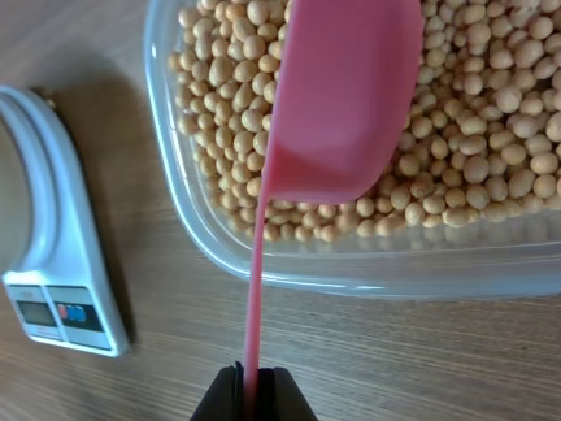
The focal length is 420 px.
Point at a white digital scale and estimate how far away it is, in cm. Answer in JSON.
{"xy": [56, 285], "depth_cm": 33.7}
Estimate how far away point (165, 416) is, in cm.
32.6
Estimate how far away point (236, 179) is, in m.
0.148
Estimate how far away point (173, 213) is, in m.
0.268
